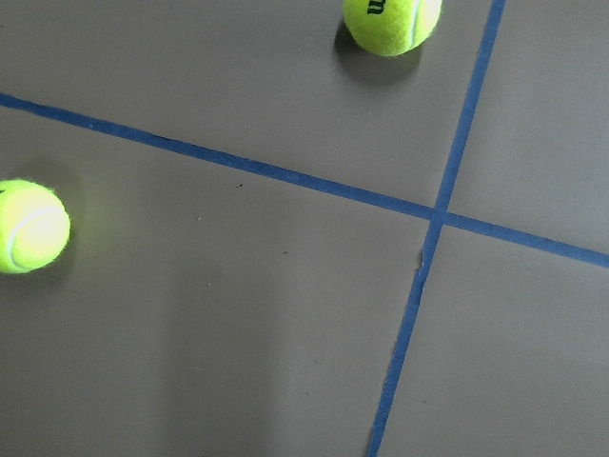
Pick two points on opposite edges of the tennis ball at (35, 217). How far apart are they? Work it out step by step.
Actual span ≈ 6.1 cm
Endpoints: (35, 184), (35, 268)
Span in the image = 268 - 184 = 84 px
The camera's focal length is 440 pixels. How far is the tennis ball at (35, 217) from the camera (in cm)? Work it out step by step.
Depth = focal length · actual span / span in the image = 440 · 6.1 / 84 = 32.0 cm
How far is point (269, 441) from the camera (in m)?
0.356
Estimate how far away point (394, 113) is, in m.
0.347
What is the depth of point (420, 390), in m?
0.351
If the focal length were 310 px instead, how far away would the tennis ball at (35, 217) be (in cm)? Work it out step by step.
Depth = focal length · actual span / span in the image = 310 · 6.1 / 84 = 22.5 cm
